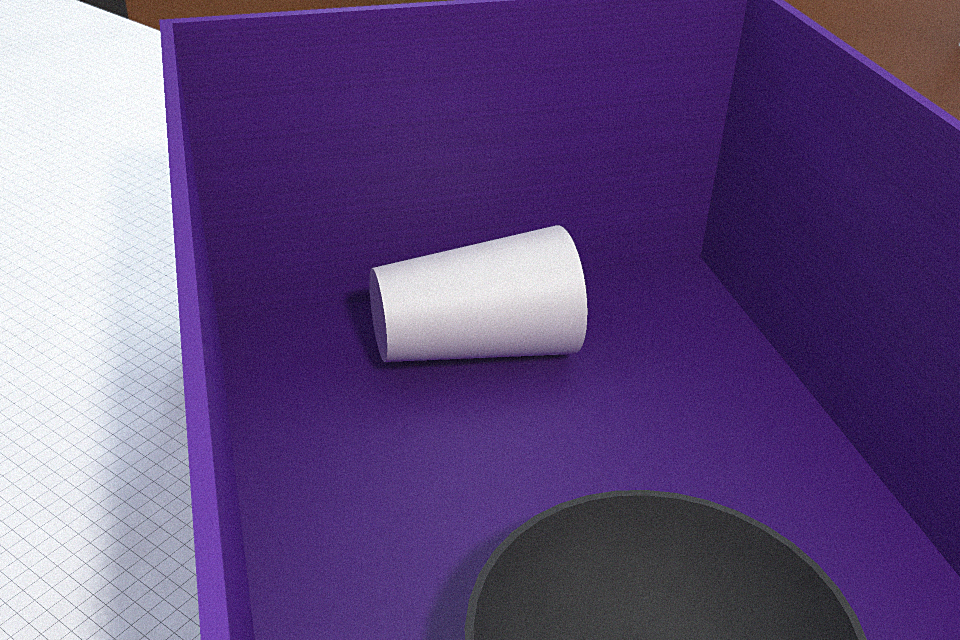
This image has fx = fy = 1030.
point (696,459) → the cup located at (483,300) length: 0.126 m
deeper of the cup located at (483,300) and point (469,578): The cup located at (483,300)
point (550,326) vs point (892,93) depth delta: 0.074 m
